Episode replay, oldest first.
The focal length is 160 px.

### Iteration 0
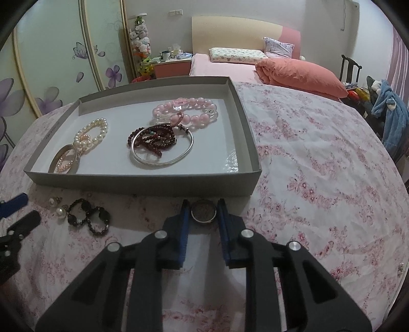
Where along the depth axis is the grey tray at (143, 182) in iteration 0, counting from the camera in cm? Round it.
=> About 12 centimeters.

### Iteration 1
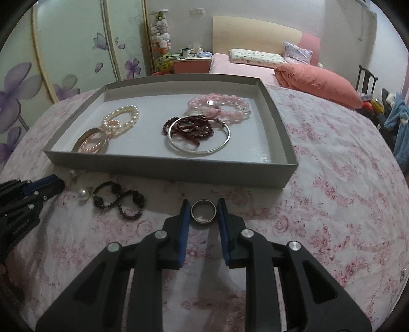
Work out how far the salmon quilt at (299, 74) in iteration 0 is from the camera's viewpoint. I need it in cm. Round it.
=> About 79 centimeters.
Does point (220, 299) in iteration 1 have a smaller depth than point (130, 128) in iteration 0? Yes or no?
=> Yes.
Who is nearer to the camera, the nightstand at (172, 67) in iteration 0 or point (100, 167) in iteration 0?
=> Point (100, 167) in iteration 0.
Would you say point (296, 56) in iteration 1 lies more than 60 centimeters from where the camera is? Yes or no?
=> Yes.
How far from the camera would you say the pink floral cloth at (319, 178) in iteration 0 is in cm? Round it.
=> About 14 centimeters.
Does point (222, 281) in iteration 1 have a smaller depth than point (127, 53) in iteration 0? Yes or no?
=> Yes.
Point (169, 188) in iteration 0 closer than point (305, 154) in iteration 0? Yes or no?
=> Yes.
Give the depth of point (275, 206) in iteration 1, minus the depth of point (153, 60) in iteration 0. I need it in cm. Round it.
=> -143 centimeters.
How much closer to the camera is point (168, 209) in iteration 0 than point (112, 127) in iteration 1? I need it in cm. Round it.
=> 7 centimeters.
